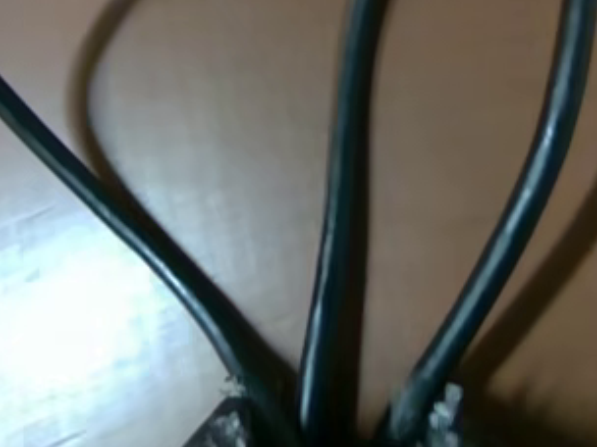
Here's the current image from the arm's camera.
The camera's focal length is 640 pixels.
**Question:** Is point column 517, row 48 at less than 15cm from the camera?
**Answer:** Yep

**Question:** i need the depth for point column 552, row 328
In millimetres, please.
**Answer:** About 97mm from the camera.

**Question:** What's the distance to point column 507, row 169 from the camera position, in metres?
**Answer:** About 0.102m.

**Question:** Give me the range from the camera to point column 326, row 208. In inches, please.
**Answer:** About 4.1in.

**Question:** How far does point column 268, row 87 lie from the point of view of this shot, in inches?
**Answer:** About 4.4in from the camera.

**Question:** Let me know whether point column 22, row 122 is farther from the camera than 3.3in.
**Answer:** Yep

